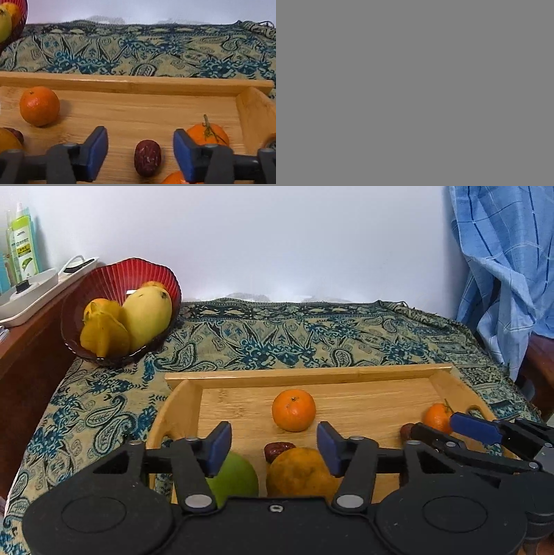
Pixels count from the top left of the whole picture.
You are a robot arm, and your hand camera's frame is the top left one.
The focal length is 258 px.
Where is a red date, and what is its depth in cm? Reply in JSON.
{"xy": [147, 158], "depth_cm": 18.9}
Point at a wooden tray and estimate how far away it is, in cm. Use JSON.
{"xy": [131, 85], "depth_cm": 27.9}
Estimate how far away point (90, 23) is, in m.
0.550
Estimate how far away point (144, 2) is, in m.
0.587
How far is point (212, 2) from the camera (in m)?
0.562
